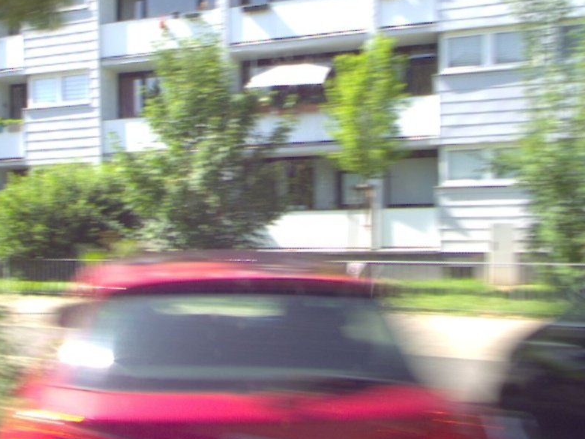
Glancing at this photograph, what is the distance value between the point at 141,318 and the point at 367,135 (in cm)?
1249

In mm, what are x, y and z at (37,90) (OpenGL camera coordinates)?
(-7724, 3776, -21584)

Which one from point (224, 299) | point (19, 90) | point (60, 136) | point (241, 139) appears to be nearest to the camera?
point (224, 299)

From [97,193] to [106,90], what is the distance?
6.14m

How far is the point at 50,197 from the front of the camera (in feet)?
50.2

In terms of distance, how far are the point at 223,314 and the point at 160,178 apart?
12.1 meters

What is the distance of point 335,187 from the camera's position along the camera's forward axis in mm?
20695

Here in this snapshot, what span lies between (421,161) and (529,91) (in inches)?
212

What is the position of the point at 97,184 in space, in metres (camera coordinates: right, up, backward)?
(-4.42, 0.77, -16.20)

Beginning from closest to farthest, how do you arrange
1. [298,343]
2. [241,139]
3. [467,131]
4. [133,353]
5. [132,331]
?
[132,331] → [298,343] → [133,353] → [241,139] → [467,131]

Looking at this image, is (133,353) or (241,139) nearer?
(133,353)

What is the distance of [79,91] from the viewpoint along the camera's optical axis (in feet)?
69.8

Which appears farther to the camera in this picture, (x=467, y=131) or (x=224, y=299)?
(x=467, y=131)

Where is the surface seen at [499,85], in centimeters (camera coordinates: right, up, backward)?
(475, 300, -1829)

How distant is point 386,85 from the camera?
14195 mm

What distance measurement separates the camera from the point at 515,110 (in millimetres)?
18194

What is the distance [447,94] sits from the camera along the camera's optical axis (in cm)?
1855

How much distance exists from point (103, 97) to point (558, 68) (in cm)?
1220

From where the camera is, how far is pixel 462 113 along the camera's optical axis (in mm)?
18478

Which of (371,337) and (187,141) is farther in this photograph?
(187,141)

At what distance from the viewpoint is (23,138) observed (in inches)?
851

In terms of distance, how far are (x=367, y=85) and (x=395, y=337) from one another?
474 inches

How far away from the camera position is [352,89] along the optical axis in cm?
1458
